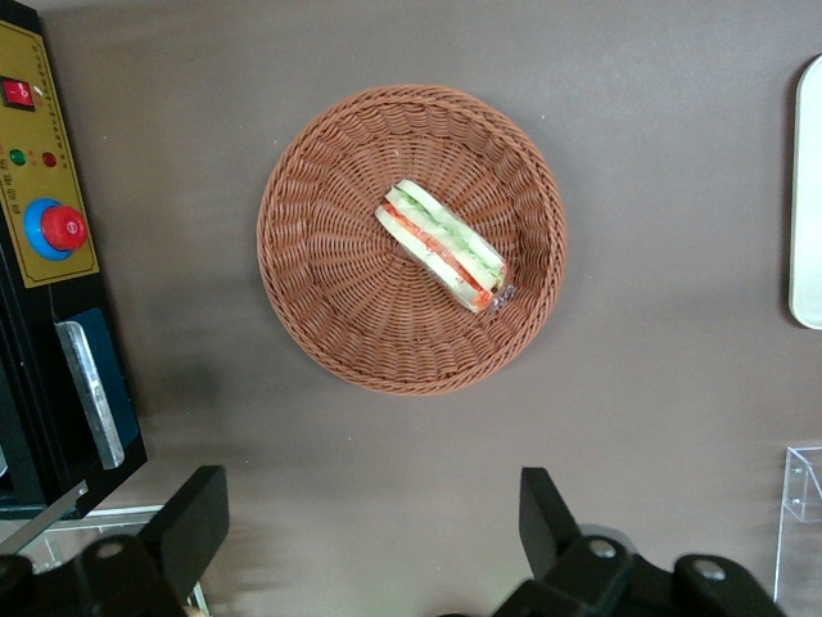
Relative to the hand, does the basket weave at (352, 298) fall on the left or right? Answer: Left.
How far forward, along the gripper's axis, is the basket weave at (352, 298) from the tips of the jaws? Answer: 0.374 metres.
